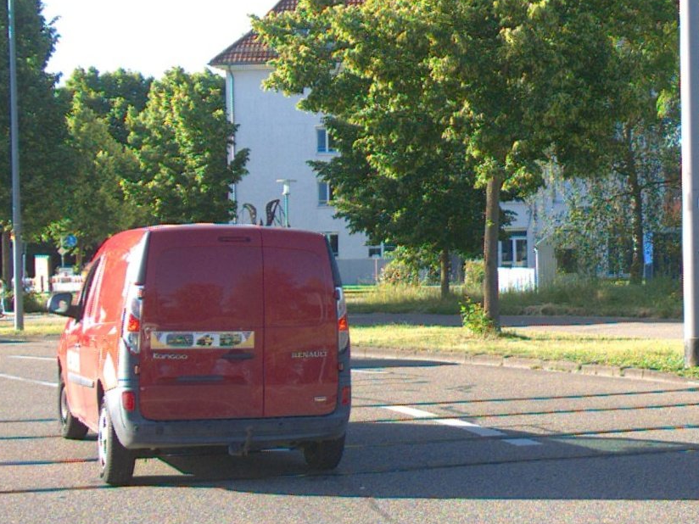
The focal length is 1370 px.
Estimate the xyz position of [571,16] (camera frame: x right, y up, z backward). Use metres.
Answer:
(3.80, 4.04, -23.32)

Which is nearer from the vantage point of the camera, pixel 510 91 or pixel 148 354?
pixel 148 354

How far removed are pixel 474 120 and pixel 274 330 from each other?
14.5 m

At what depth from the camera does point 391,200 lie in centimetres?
3768

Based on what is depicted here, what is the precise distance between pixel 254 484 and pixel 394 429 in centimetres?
323

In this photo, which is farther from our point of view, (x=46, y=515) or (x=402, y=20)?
(x=402, y=20)

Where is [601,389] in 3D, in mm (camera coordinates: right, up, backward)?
(3003, -1457, -16139)

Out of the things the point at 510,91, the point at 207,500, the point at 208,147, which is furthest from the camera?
the point at 208,147

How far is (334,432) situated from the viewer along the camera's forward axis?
9537 millimetres

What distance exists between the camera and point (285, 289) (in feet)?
31.2

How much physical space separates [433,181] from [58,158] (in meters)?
10.3

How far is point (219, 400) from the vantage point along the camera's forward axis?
369 inches

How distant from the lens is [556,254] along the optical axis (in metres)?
47.8

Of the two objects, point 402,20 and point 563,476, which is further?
point 402,20

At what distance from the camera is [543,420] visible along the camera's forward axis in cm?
1322

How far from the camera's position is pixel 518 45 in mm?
21684

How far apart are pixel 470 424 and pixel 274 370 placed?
13.1ft

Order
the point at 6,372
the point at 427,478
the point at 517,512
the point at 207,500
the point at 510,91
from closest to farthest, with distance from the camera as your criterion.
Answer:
the point at 517,512 → the point at 207,500 → the point at 427,478 → the point at 6,372 → the point at 510,91

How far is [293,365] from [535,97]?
14.1m

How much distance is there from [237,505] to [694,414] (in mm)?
6014

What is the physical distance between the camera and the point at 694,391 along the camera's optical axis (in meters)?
15.7

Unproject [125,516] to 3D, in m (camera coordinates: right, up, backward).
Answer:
(-1.34, -1.47, -8.58)

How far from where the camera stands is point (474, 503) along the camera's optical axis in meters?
8.75
